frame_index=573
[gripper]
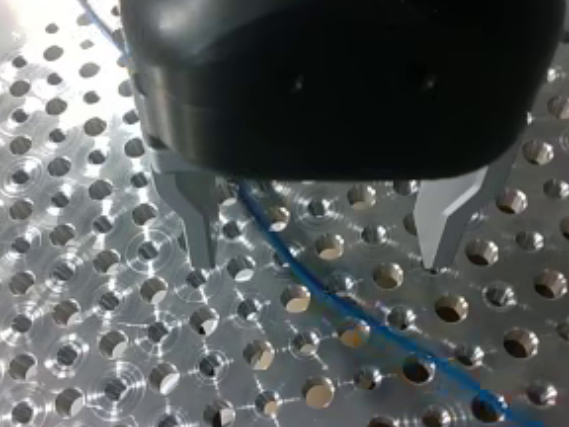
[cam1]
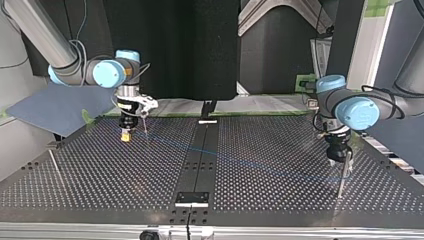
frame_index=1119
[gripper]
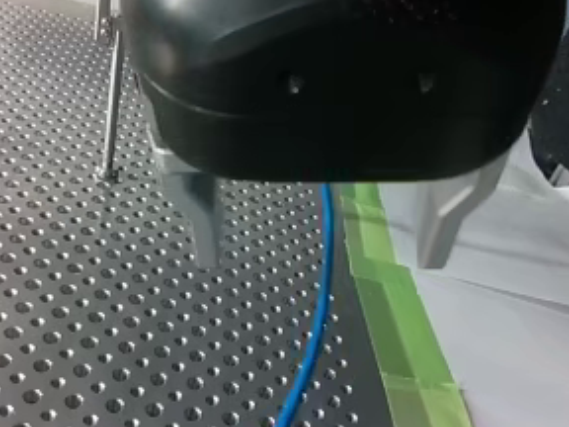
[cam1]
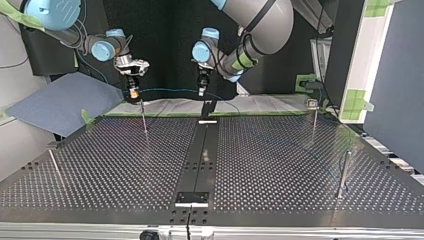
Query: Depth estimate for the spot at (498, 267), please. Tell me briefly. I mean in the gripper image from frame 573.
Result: That's 6.9 inches.
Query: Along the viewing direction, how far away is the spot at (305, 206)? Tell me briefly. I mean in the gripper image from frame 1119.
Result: The depth is 20.2 inches.
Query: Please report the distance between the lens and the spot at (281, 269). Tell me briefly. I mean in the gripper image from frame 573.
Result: About 7.3 inches from the camera.
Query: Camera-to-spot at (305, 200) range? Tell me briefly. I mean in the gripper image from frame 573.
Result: Around 7.7 inches.
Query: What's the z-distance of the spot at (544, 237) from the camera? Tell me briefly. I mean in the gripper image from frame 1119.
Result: 23.7 inches from the camera.
